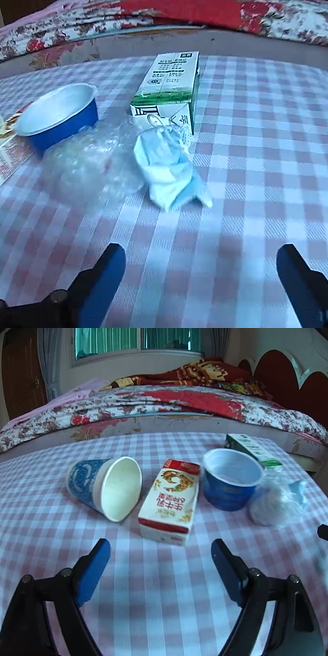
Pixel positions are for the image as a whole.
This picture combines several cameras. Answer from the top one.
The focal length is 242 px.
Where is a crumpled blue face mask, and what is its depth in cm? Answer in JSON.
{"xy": [170, 168], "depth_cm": 15.3}
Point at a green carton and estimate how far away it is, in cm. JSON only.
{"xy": [170, 85], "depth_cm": 20.6}
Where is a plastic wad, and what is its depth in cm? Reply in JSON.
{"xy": [95, 160], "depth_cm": 14.8}
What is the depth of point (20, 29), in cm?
41.3
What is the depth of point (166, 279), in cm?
13.5
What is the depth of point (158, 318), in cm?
12.0
